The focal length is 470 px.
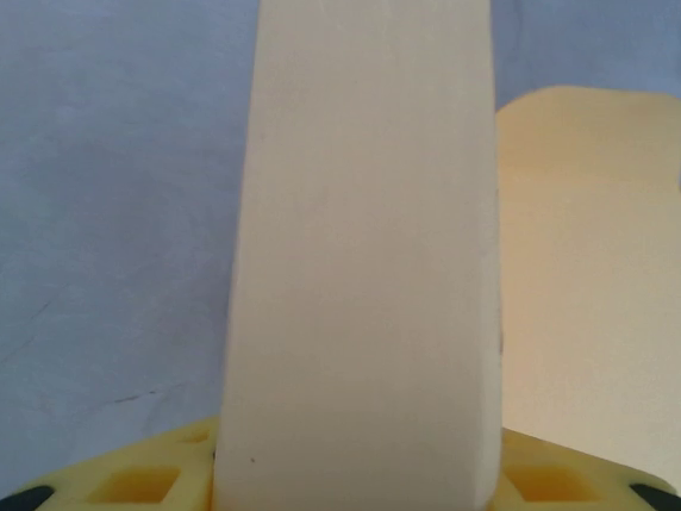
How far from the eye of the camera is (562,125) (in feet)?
0.559

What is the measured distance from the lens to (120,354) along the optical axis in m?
0.212

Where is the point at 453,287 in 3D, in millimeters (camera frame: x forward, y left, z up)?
(63, -15, -4)

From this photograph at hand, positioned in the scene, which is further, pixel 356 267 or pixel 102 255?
pixel 102 255

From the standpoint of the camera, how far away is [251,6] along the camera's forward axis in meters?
0.286

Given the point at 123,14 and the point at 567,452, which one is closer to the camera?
the point at 567,452

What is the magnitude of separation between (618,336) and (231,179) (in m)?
0.191

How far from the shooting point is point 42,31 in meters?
0.258

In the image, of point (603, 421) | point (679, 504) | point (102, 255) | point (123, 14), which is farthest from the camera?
point (123, 14)

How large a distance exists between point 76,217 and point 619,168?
242 millimetres

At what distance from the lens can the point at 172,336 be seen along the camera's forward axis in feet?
0.717

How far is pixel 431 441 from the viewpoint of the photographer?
0.194 feet

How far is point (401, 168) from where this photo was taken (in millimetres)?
66

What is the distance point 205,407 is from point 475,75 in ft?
0.623

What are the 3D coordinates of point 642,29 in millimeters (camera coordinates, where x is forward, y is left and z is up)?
(336, -216, 162)

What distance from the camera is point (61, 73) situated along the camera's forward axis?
25.2 cm

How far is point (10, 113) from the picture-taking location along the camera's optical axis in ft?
0.787

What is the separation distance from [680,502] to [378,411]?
1.55 inches

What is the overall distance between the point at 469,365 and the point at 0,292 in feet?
0.757

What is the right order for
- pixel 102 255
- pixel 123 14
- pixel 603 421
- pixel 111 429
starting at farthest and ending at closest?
pixel 123 14 → pixel 102 255 → pixel 111 429 → pixel 603 421

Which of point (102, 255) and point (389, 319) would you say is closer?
point (389, 319)

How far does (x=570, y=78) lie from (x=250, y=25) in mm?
210

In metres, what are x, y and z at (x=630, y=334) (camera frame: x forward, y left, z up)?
(0.169, -0.105, -0.029)
